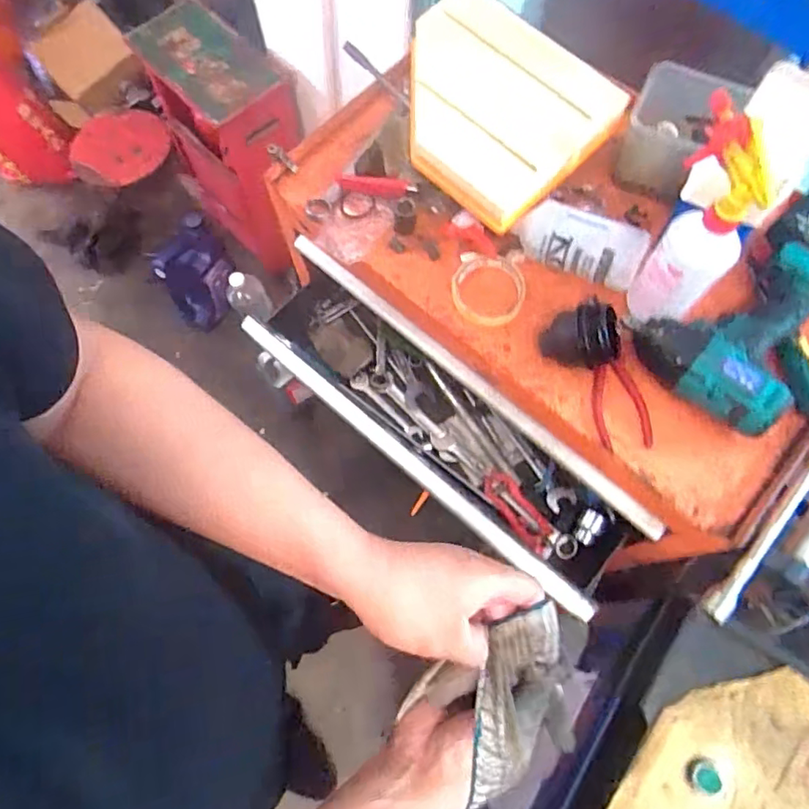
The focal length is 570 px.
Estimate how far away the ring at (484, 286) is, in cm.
67.9
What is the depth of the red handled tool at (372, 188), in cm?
72.0
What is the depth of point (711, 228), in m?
0.525
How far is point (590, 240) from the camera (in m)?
0.625
